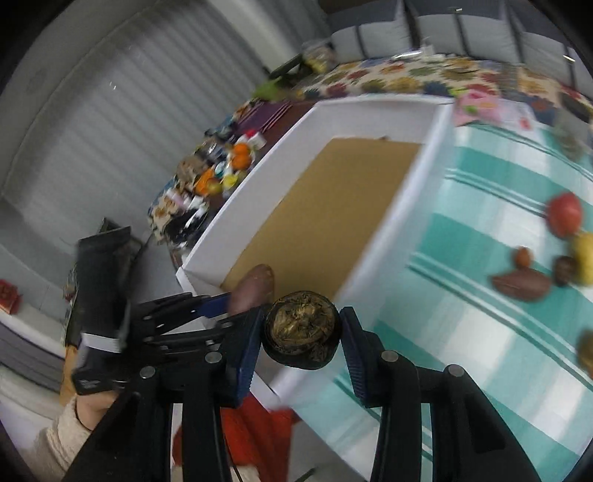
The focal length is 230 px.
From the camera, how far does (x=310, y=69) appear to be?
3.766ft

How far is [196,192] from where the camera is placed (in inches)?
36.01

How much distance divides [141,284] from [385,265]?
8.626ft

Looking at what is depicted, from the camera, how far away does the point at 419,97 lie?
0.922 feet

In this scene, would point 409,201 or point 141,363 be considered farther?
point 409,201

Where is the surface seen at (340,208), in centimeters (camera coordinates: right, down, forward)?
(7.1, -8.0, 38.4)

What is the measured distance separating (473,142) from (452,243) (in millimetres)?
234

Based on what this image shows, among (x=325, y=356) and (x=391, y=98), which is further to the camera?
(x=391, y=98)

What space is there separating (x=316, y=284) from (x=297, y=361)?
233 millimetres

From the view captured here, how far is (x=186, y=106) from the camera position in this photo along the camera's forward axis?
6.951 ft

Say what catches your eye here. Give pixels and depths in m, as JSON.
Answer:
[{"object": "round dark fruit", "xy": [302, 329], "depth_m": 0.105}, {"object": "flowered cloth", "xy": [407, 75], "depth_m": 0.661}]

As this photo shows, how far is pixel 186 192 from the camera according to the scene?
0.925 metres

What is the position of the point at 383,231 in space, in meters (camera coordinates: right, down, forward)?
(0.081, -0.023, 0.210)

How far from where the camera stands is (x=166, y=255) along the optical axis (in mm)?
2007

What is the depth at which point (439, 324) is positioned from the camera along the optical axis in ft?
0.733

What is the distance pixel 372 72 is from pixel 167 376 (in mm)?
1273

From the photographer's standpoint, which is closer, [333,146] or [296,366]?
[296,366]

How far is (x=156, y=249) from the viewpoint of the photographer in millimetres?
2244
